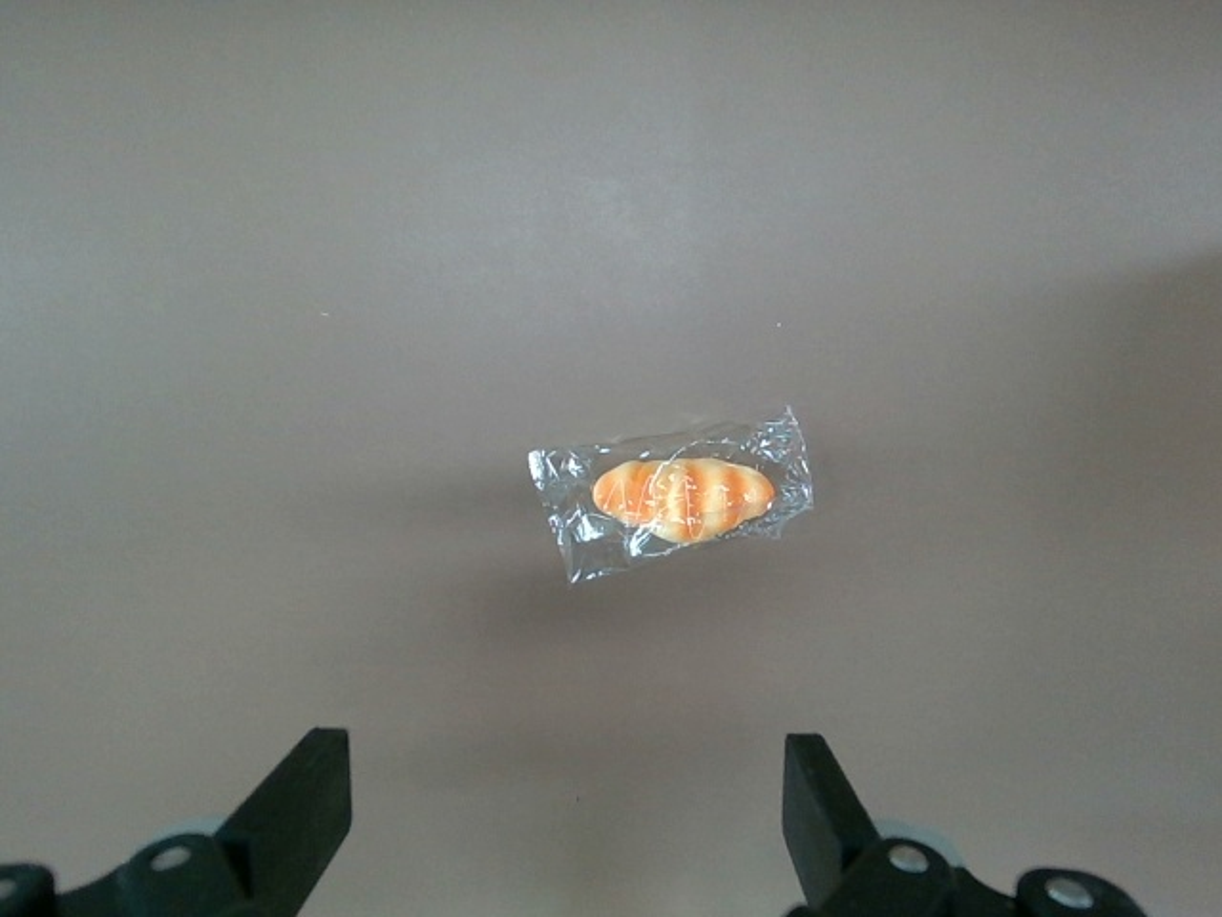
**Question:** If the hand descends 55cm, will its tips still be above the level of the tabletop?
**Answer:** No.

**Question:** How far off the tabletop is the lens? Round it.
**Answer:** 56cm.

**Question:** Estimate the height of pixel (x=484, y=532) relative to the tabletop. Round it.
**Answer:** 0cm.

